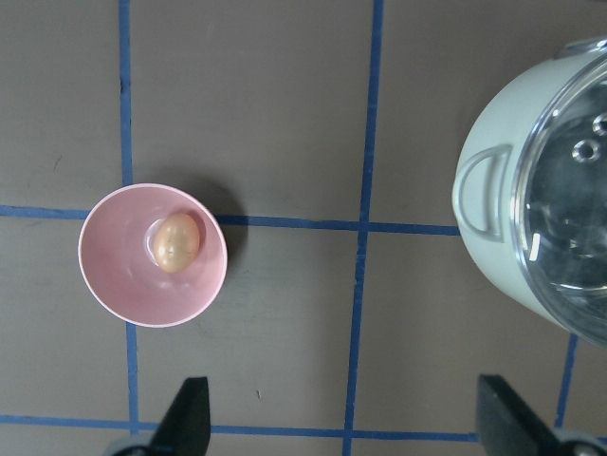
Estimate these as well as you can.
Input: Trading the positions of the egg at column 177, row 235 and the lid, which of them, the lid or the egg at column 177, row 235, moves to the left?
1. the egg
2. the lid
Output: 2
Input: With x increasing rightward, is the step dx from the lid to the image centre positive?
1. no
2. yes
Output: 1
